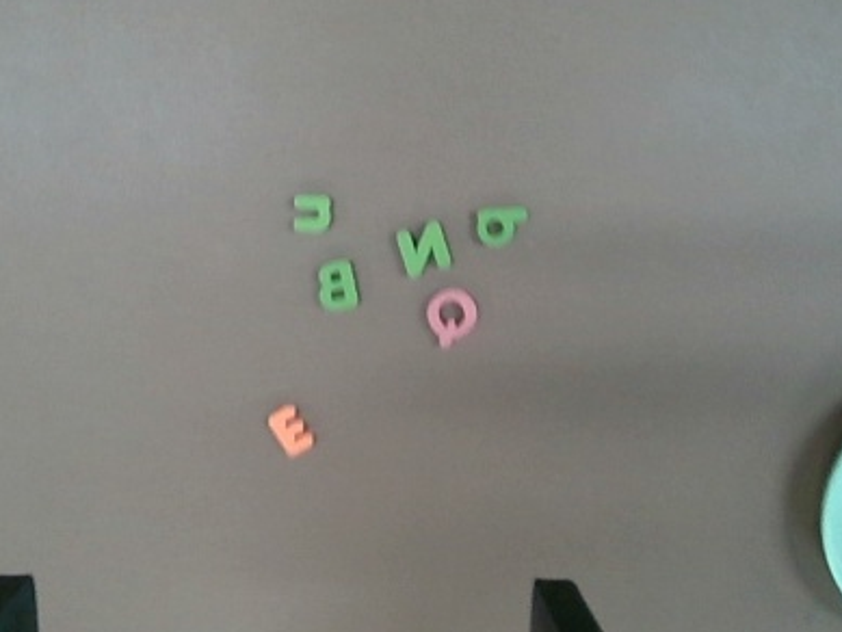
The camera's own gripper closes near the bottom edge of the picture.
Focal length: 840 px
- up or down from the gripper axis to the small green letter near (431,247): Up.
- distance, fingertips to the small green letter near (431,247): 41.3 centimeters.
